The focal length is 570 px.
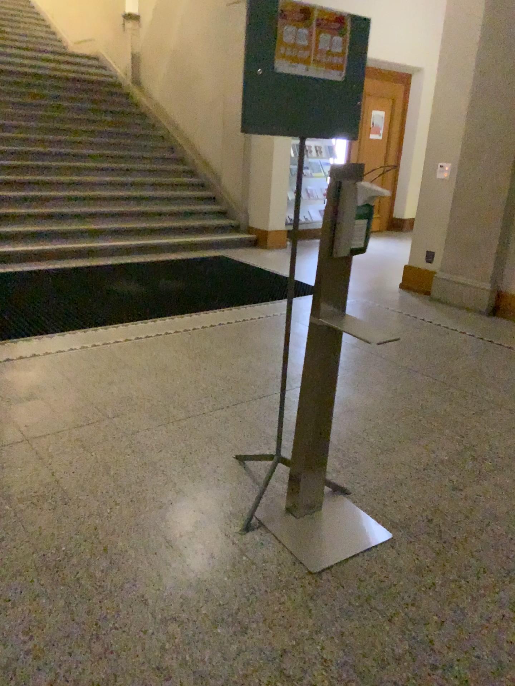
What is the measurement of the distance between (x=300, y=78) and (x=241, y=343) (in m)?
2.41

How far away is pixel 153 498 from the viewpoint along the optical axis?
90.3 inches

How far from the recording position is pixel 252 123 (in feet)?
6.09

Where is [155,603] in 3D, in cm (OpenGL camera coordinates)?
(-32, -84, -178)

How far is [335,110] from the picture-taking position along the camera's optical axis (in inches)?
77.8

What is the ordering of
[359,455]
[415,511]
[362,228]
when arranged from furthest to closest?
[359,455] → [415,511] → [362,228]

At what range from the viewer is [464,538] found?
85.0 inches

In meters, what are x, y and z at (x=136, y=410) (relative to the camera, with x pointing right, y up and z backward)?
(-0.64, -0.40, -3.03)

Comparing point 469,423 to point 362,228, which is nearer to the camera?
point 362,228

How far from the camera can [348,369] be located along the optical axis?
12.2 ft

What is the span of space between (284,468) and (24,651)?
4.21 ft

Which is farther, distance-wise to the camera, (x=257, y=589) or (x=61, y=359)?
(x=61, y=359)

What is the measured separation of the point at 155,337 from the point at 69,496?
6.37 feet

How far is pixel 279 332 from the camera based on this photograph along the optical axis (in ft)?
14.3

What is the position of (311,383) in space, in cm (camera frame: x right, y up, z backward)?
(20, -17, -207)

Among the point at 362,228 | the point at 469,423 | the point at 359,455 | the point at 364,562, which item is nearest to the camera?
the point at 362,228

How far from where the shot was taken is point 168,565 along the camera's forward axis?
194cm

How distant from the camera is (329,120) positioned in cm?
198

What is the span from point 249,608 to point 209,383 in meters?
1.76

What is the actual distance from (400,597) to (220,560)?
61cm

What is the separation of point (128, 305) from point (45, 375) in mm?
1471

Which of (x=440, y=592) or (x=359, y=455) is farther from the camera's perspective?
(x=359, y=455)

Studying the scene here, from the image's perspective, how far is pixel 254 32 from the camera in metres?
1.81
